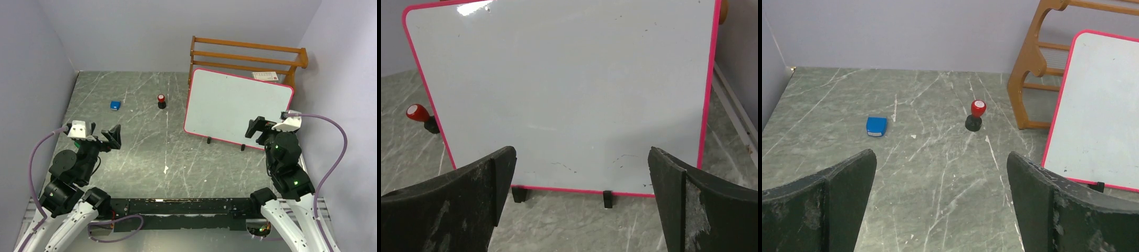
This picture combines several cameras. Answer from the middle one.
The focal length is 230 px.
Q: Camera distance of the whiteboard at pixel (563, 87) (centimetres)? A rough figure will do. Reply in plain English.
A: About 32 centimetres from the camera.
Q: can u tell if the whiteboard at pixel (563, 87) is left or right of gripper
Reply in plain English.
A: Confirmed: left.
